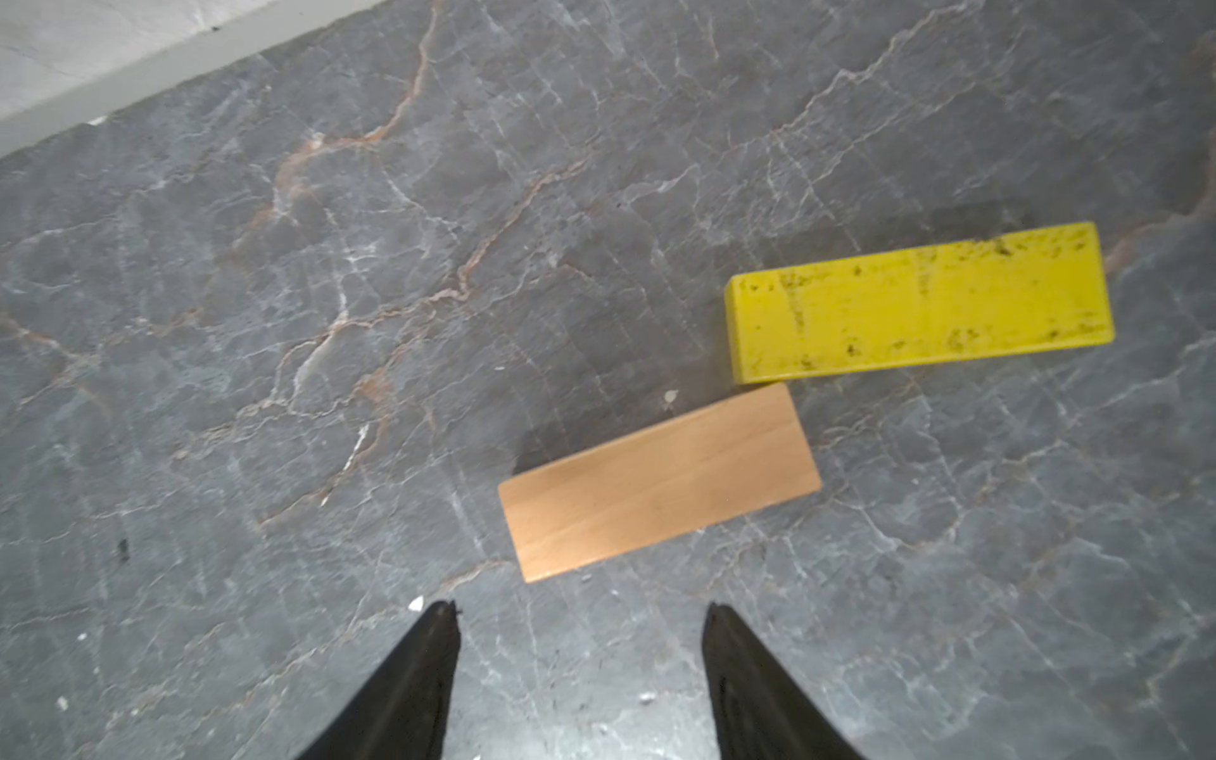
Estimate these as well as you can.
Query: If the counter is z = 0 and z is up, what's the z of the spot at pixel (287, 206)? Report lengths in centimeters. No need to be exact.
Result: Its height is 0 cm.
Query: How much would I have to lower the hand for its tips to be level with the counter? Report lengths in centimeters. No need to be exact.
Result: I'd estimate 4 cm.
